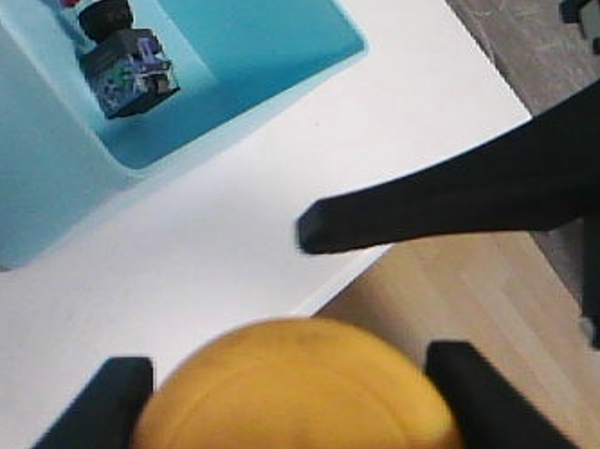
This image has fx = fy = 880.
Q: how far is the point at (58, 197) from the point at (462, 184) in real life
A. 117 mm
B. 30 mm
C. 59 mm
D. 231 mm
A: D.
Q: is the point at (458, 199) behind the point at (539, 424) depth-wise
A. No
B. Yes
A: B.
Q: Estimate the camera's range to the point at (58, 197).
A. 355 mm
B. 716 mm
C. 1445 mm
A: A.
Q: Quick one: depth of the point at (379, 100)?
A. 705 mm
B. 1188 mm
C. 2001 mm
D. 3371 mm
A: A.
